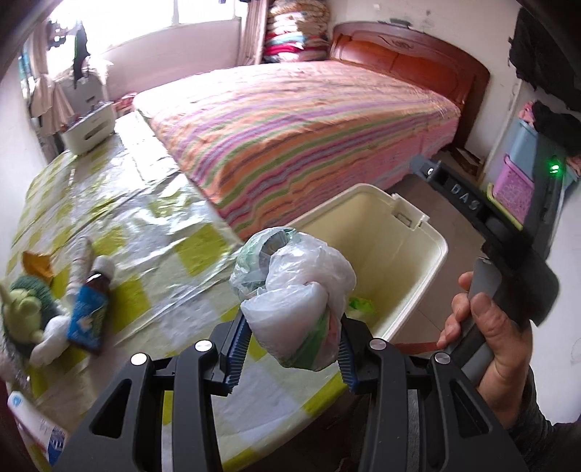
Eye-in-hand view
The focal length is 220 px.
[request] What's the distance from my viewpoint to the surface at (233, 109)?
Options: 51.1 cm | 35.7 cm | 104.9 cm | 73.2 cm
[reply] 51.1 cm
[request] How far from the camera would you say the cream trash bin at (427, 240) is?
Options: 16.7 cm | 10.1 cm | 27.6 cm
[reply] 27.6 cm
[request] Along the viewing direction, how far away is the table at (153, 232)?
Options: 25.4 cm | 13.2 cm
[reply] 25.4 cm
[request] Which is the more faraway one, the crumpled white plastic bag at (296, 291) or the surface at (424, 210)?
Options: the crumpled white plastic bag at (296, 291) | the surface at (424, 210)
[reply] the surface at (424, 210)
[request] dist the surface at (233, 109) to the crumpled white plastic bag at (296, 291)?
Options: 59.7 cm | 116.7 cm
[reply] 59.7 cm
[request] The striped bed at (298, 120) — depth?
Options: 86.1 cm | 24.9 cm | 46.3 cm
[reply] 46.3 cm
